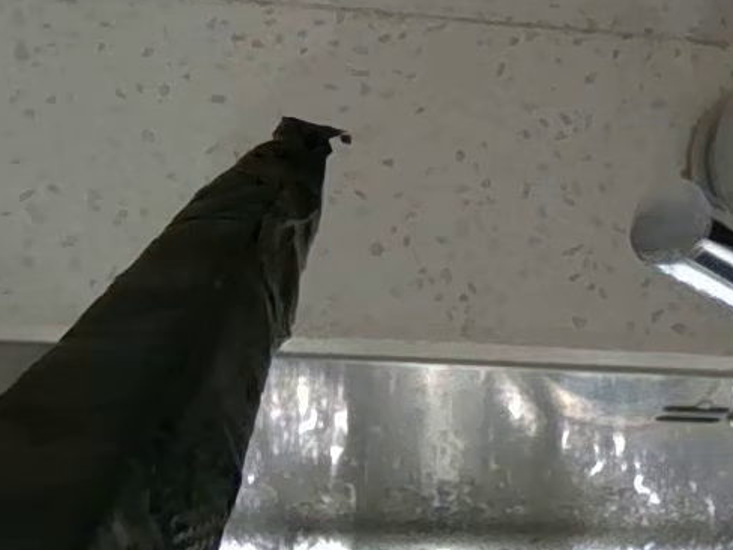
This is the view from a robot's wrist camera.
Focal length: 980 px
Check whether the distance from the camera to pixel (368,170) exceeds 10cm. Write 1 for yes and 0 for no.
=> 1
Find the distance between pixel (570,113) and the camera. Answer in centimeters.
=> 23.6cm from the camera.
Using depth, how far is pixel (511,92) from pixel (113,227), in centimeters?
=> Best guess: 9.6cm.
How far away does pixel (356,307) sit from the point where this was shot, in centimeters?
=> The camera is 22.5cm from pixel (356,307).
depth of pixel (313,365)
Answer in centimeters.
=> 23.0cm.
